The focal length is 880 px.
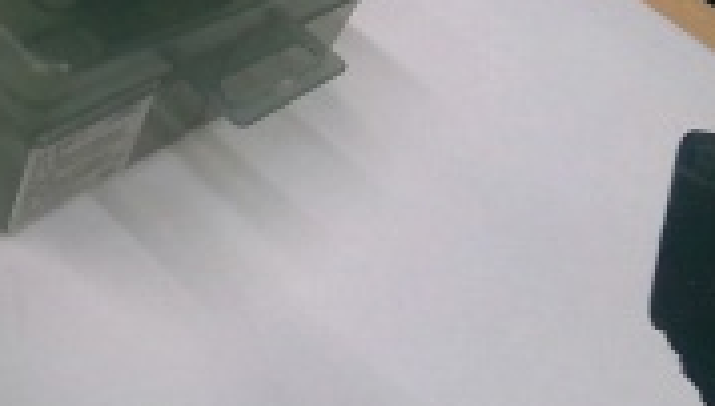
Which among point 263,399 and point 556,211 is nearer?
point 263,399

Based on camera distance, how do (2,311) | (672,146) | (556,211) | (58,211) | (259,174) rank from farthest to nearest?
(672,146)
(556,211)
(259,174)
(58,211)
(2,311)

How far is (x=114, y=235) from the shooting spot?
19.2cm

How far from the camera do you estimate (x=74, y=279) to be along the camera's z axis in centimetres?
18.0

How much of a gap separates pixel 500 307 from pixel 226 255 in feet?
0.241

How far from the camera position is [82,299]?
178 mm

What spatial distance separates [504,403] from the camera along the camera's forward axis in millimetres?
215

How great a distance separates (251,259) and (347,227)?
0.032m

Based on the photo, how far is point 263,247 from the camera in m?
0.211

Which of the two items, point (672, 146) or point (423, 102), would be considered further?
point (672, 146)

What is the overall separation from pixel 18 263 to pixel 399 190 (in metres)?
0.109

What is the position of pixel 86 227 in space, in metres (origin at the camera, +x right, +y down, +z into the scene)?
(-0.060, 0.006, 0.190)

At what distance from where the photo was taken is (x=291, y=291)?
0.676ft

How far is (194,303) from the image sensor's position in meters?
0.191

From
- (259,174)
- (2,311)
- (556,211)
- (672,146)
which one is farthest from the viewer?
(672,146)

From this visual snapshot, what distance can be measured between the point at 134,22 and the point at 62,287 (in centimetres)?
5.8

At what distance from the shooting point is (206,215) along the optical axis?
0.209 m

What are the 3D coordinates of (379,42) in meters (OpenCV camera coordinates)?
(0.007, -0.053, 0.290)

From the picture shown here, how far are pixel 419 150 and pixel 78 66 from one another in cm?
13.2

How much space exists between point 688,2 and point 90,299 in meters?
0.389

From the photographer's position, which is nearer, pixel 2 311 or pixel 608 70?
pixel 2 311

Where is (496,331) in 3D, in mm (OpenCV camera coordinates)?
(32, 31, 229)

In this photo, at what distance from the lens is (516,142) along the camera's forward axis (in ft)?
0.941
